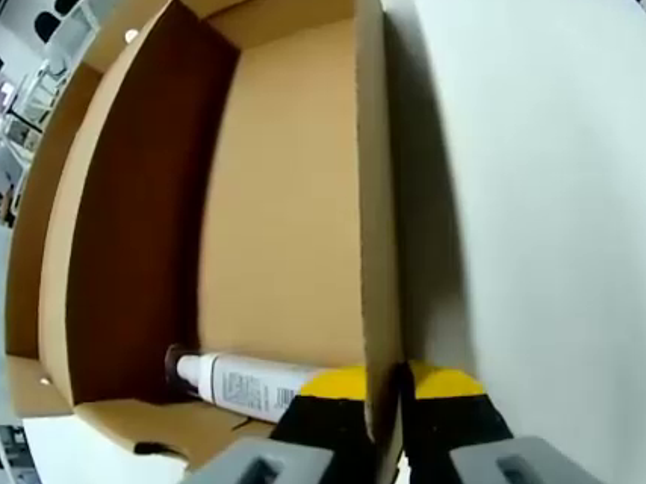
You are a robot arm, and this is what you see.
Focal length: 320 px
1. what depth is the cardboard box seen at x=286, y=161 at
0.197 m.
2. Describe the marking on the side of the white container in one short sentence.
It has small dark printed text on it.
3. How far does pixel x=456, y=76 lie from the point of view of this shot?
0.172 m.
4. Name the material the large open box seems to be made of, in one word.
Cardboard
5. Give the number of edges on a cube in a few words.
Twelve edges
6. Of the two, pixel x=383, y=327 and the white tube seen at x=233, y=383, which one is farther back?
The white tube seen at x=233, y=383.
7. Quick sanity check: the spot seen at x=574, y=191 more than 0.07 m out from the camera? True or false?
True.
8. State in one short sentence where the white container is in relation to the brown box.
The white container is lying inside the brown box.
